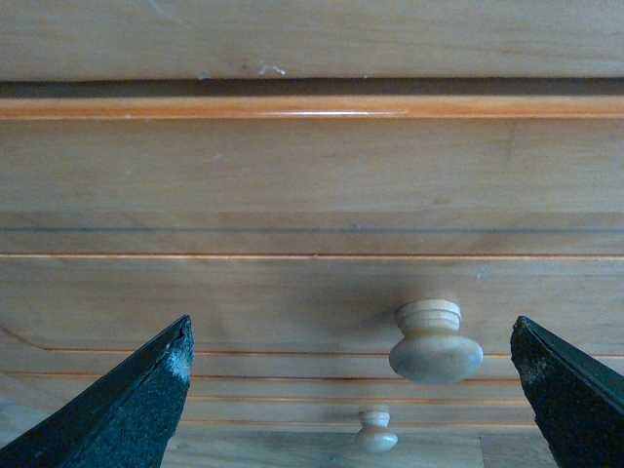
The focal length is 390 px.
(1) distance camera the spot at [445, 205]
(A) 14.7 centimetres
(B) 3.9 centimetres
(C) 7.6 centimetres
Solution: C
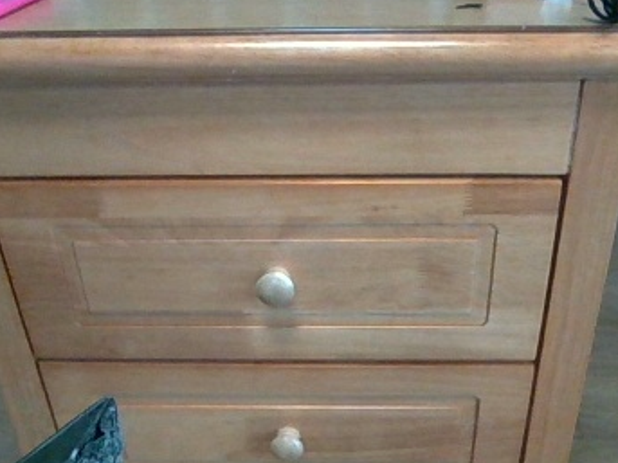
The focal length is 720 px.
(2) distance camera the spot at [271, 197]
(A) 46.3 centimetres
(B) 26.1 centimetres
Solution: A
